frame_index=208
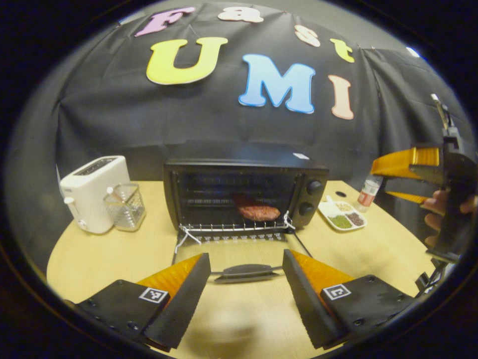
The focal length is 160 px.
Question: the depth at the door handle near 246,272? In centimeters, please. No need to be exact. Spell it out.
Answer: Twenty-four centimetres

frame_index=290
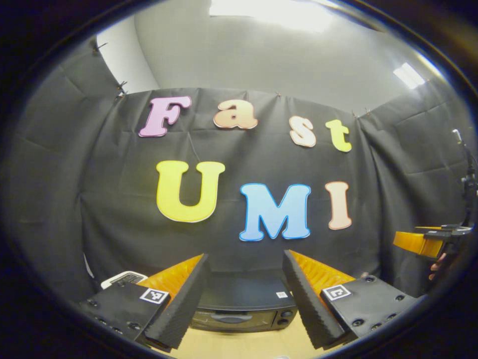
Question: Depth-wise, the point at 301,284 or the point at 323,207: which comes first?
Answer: The point at 301,284

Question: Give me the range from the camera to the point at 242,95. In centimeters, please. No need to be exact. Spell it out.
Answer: Ninety-three centimetres

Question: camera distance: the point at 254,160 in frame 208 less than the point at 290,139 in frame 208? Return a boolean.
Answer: True

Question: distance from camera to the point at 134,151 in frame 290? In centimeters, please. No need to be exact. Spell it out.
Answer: Seventy-two centimetres

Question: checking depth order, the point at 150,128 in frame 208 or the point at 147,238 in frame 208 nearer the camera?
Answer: The point at 147,238 in frame 208

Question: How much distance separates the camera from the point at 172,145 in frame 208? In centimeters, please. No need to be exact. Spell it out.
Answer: Fifty-six centimetres

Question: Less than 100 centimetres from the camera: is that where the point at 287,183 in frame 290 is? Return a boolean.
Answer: True

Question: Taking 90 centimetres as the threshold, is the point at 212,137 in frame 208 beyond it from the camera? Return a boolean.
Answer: False

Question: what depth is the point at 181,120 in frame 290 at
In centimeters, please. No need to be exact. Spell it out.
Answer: Eighty-two centimetres

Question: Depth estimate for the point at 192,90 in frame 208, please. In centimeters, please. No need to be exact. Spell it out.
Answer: Forty-nine centimetres

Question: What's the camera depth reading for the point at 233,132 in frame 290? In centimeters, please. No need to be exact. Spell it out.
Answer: Eighty-four centimetres

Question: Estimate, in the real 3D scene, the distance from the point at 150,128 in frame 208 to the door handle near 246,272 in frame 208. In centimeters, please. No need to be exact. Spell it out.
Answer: Sixty centimetres

